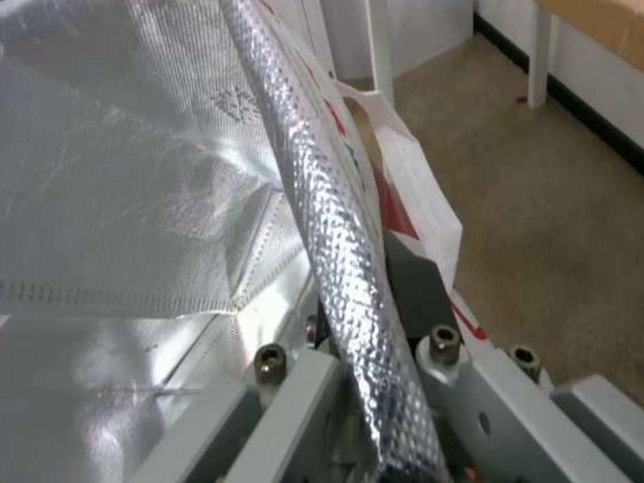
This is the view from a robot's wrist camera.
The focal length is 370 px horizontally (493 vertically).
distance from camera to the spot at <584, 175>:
0.973 meters
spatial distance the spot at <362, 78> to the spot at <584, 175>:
0.873 meters
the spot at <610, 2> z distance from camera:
0.172 meters
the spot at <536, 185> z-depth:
1.009 meters
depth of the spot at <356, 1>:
1.373 meters
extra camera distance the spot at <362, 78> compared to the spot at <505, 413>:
1.463 meters
